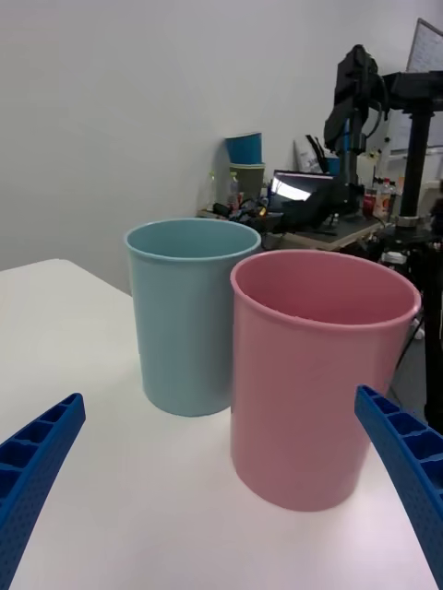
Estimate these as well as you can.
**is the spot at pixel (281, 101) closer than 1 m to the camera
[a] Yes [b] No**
[b] No

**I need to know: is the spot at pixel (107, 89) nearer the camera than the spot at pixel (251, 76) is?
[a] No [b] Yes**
[b] Yes

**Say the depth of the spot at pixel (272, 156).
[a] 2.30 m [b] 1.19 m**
[a] 2.30 m

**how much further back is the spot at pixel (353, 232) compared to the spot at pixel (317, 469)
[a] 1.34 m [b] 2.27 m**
[a] 1.34 m

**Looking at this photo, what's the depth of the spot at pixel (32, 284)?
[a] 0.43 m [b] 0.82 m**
[b] 0.82 m

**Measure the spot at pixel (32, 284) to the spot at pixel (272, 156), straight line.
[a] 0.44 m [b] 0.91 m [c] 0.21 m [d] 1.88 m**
[d] 1.88 m

